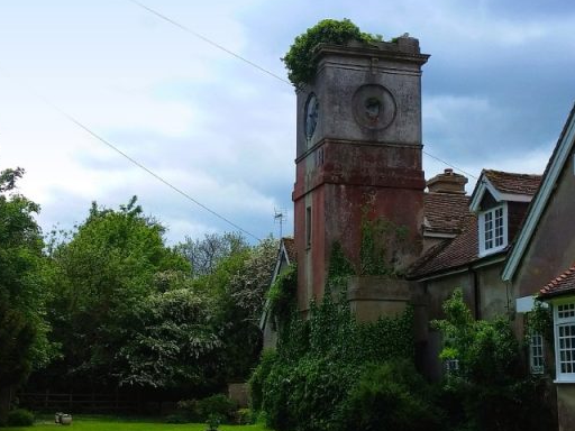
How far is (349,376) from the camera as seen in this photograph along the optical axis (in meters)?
28.1

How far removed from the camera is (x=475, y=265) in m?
26.8

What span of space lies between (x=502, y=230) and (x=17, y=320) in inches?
782

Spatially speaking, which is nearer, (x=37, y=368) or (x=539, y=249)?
(x=539, y=249)

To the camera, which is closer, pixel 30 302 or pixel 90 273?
pixel 30 302

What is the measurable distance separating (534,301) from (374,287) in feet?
24.3

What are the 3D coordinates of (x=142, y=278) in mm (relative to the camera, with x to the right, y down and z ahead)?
(-8207, 3574, 51615)

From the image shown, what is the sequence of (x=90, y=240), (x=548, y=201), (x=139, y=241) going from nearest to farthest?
(x=548, y=201), (x=90, y=240), (x=139, y=241)

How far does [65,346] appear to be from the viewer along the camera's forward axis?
4931 centimetres

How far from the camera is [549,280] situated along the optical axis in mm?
22200

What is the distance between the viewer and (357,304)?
28898 mm

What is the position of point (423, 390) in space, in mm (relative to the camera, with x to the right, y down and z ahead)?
(3949, 5043, 26340)

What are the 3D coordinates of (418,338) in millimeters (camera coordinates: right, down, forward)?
(4336, 4067, 30115)

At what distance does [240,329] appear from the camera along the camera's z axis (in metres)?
48.8

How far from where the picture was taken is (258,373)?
35.7 metres

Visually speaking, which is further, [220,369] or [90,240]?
[90,240]

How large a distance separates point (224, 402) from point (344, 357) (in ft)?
43.6

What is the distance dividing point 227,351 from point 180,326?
2.85 m

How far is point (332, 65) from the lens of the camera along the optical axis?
3161 cm

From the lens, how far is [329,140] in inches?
1220

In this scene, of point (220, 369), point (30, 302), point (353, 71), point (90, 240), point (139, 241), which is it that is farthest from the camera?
point (139, 241)

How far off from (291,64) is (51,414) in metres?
24.5

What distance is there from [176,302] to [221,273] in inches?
201
